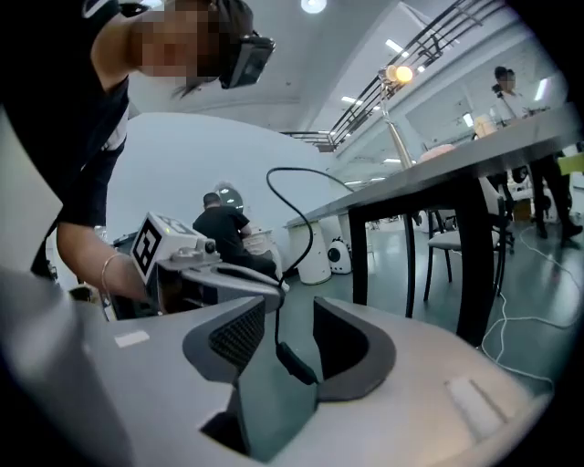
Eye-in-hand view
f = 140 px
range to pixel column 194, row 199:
1.7 meters
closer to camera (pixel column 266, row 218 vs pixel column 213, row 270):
Pixel column 213, row 270
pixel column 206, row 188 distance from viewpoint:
1.7 meters
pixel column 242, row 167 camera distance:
1.9 meters
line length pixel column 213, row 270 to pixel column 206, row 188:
2.0 meters
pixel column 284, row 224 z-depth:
2.0 meters
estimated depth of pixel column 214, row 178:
1.8 meters
